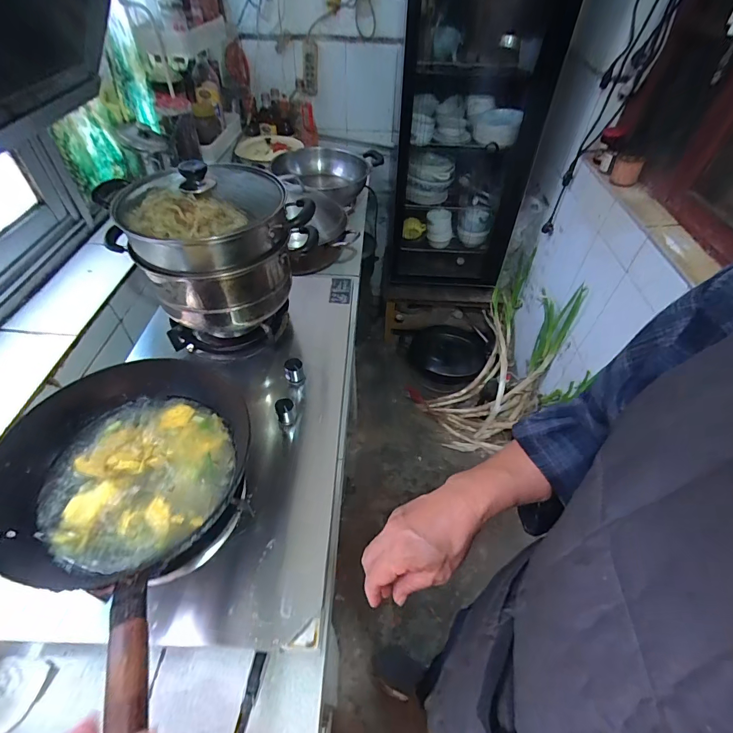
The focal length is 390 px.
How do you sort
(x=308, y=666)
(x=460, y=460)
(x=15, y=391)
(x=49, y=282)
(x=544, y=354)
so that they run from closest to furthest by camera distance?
(x=308, y=666), (x=15, y=391), (x=49, y=282), (x=544, y=354), (x=460, y=460)

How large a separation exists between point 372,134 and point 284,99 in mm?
389

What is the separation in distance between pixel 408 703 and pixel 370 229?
169.8 cm

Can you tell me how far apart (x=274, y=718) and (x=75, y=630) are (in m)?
0.268

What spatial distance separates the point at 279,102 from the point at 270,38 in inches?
8.34

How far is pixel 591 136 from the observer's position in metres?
1.217

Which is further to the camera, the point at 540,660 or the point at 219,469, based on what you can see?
the point at 219,469

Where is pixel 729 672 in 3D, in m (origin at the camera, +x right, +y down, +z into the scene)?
(0.136, 0.114, 0.147)

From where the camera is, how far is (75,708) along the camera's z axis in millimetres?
504

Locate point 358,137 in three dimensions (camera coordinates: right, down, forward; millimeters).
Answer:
(-33, -982, 1679)

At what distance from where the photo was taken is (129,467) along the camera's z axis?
52.3 centimetres

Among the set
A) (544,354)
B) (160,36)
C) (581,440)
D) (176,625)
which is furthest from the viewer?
(544,354)

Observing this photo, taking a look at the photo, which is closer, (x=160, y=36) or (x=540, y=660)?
(x=540, y=660)

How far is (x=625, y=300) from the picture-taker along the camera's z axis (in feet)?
3.296

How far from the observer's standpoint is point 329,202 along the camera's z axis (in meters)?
1.126

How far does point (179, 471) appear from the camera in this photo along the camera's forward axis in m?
0.519

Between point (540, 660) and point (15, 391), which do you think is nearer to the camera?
point (540, 660)

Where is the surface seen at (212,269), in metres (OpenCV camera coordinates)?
(-0.245, -0.154, 0.625)

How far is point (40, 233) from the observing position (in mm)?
811

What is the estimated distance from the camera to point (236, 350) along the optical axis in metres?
0.780

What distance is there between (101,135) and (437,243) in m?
1.206

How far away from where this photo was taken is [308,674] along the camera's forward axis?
52.2cm

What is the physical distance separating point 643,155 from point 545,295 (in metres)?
0.438
